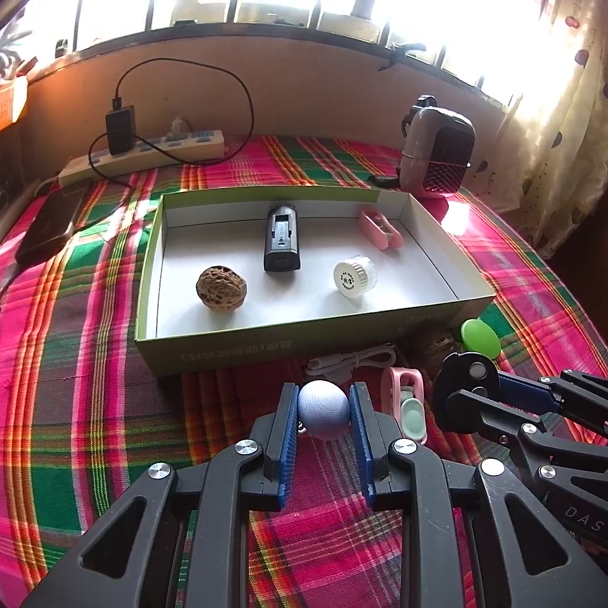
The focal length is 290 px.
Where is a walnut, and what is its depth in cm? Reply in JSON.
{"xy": [220, 288], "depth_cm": 15.8}
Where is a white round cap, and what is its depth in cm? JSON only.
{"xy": [355, 275], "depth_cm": 19.0}
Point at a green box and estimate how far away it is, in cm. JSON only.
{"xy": [430, 271], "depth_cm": 25.1}
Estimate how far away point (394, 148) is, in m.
0.527
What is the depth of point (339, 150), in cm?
44.1
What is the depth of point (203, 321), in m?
0.170
